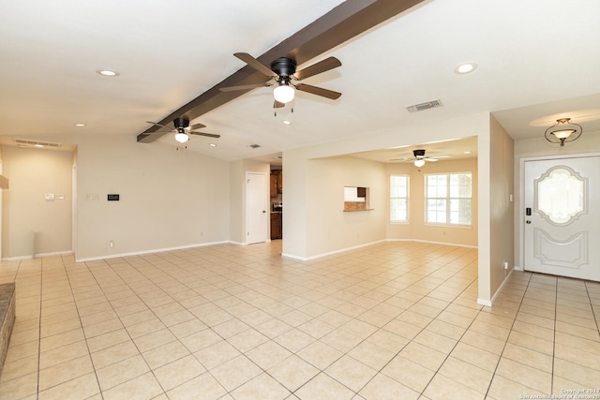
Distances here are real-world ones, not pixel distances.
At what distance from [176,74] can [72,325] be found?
3013 millimetres

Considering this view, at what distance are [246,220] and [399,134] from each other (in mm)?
5074

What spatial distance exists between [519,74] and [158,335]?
4.37 metres

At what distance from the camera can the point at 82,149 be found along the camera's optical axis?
5.87m

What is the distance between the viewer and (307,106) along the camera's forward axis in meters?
3.84

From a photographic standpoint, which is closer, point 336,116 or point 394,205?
point 336,116

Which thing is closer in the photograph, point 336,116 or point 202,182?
point 336,116

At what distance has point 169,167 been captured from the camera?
7.10 metres

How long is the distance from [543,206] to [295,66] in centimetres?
536

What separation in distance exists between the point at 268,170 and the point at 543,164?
256 inches

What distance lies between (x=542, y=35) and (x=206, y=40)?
103 inches

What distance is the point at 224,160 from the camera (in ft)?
26.9

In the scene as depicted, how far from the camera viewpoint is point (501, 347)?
257cm

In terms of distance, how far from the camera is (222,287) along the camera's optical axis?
4281 mm

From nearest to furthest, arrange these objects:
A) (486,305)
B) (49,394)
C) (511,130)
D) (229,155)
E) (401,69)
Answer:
(49,394) → (401,69) → (486,305) → (511,130) → (229,155)

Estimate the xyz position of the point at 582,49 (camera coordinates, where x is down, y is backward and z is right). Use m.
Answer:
(-1.20, -2.16, 2.25)

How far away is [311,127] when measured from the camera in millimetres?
4664

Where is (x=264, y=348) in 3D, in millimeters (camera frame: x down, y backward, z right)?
(1399, -2568, -332)

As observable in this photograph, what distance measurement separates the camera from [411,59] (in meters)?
2.48

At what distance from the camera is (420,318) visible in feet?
10.4

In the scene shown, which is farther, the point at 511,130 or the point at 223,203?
the point at 223,203

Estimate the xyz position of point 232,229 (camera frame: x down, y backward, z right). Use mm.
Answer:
(886, -8289, -2072)

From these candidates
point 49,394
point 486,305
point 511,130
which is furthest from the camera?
point 511,130
